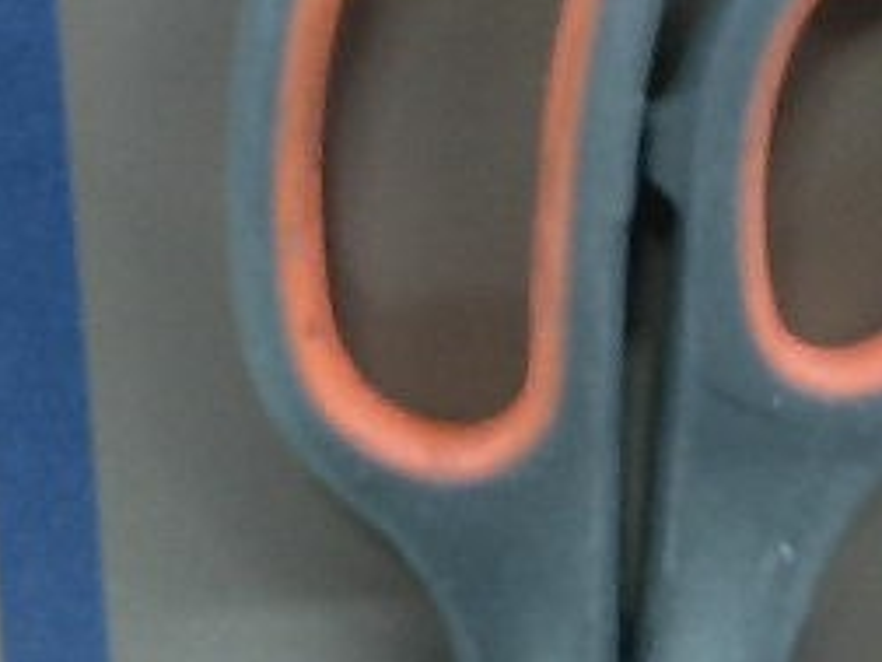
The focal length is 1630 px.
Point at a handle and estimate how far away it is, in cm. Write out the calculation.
Location: (498, 502)
Endpoints: (231, 221), (625, 259)
Size in pixels = sqrt((625 - 231)**2 + (259 - 221)**2) = 396 px
Physical size ~ 3.5 cm
Distance = focal length * physical size / size in pixels = 1630 * 3.5 / 396 = 14.4 cm
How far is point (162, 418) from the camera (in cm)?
15.0
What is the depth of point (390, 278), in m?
0.147
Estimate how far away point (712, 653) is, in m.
0.139
